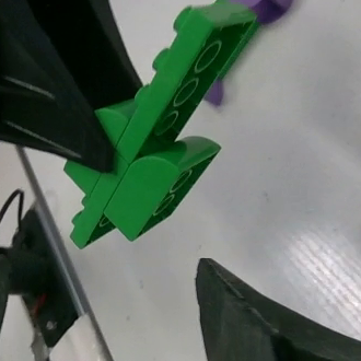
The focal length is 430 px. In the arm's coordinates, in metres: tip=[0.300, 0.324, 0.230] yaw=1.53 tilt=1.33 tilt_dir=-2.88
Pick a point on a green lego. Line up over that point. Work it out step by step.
Green lego: at (154, 161)
Where the gripper would land: (359, 303)
Offset right in the image: about 0.011 m, after correcting for the viewing angle (in raw pixels, the point is left of the landing spot)
Offset up in the image: about 0.040 m
Image right, in the arm's axes = (cos(yaw), sin(yaw)) = (cos(1.53), sin(1.53)) = (0.041, 0.999)
Image up, in the arm's axes = (-sin(yaw), cos(yaw)) = (-0.999, 0.041)
Move = offset right * image right + offset up * image up = 0.011 * (0.041, 0.999) + 0.040 * (-0.999, 0.041) = (-0.040, 0.013) m
Target = tip + move = (0.300, 0.324) + (-0.040, 0.013) = (0.260, 0.337) m
Distance to move = sqrt((-0.040)^2 + 0.013^2) = 0.042 m
Already lined up (within 0.02 m)? 0.042 >= 0.02, so no
